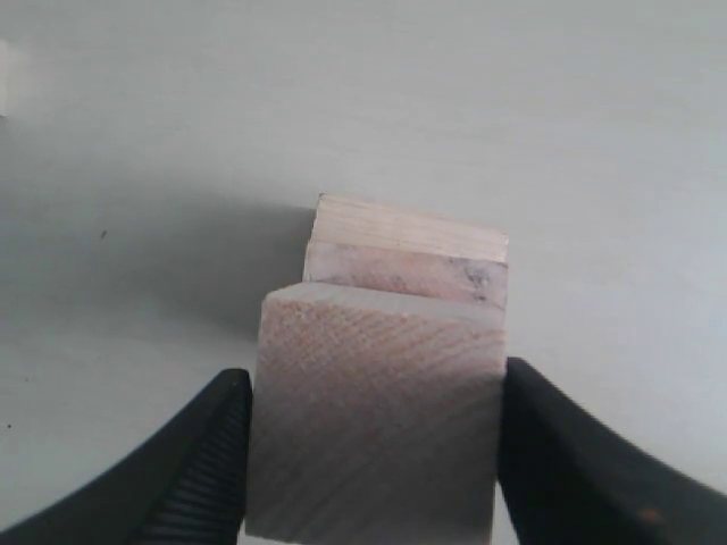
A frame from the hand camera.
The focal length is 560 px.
Q: How much do I need to move up or down, in my own frame, to center the gripper on the mid-small pale wooden cube at (379, 383)?
A: up: 13 millimeters
